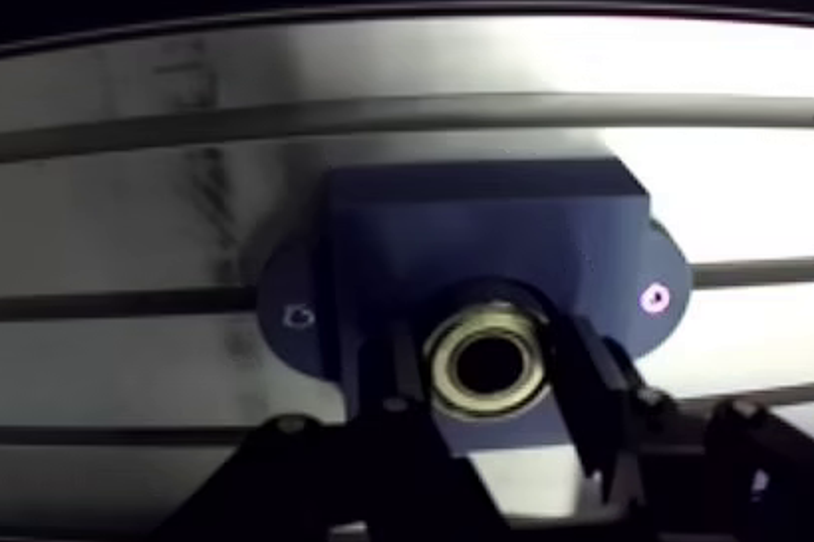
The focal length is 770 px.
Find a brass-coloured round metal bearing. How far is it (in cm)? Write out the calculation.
Location: (483, 348)
Edge pixels: (431, 373), (540, 351)
Size in pixels = sqrt((540 - 431)^2 + (373 - 351)^2) = 111 px
Real size ≈ 2.6 cm
Depth = focal length * real size / size in pixels = 770 * 2.6 / 111 = 18.0 cm
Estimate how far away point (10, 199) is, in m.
0.19
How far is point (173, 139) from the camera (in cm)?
18.9
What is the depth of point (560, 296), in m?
0.18
